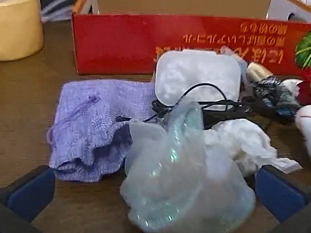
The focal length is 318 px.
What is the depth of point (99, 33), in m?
0.334
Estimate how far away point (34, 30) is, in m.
0.392
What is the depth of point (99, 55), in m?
0.347
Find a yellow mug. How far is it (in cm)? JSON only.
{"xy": [6, 33], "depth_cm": 36.4}
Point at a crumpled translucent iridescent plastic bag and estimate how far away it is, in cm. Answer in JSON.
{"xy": [186, 184], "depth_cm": 15.4}
